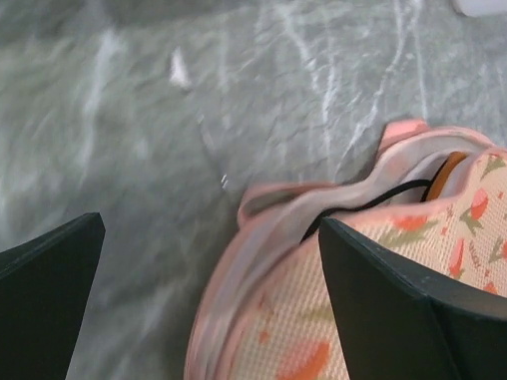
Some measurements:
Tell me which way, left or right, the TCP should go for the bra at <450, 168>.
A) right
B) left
A
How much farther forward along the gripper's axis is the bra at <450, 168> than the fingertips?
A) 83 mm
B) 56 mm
A
